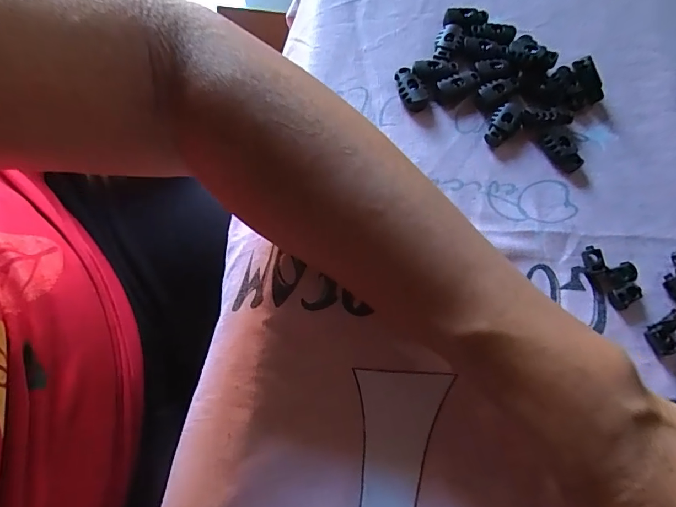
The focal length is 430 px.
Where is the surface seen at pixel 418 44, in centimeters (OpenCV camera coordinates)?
(5.3, -13.8, 28.2)

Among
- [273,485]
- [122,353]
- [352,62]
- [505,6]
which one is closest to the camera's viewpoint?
[273,485]

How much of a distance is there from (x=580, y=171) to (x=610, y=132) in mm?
40

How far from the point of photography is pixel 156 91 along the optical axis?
152mm

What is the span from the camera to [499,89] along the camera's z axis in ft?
0.862

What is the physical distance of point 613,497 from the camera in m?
0.144

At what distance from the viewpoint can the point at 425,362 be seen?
20.8cm

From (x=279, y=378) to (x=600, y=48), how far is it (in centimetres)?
29.8

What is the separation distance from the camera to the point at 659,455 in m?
0.145

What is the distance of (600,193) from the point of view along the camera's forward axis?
0.810 feet

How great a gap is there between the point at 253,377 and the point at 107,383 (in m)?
0.084

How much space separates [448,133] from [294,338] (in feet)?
0.504

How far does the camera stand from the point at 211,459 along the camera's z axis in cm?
19.6

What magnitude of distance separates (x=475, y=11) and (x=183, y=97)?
0.740ft

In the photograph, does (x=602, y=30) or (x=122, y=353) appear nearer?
(x=122, y=353)

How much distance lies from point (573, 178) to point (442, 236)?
139 mm

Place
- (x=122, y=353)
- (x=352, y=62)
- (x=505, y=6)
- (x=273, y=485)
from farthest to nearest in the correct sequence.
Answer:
1. (x=505, y=6)
2. (x=352, y=62)
3. (x=122, y=353)
4. (x=273, y=485)

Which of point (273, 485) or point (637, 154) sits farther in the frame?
point (637, 154)

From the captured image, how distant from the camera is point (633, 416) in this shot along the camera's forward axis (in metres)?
0.148

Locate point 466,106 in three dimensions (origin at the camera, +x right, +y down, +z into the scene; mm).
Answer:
(80, -92, 265)

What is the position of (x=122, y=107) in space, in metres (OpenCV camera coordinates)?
(-0.077, -0.052, 0.152)

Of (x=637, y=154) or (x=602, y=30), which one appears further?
(x=602, y=30)

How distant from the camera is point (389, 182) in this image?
15.9cm
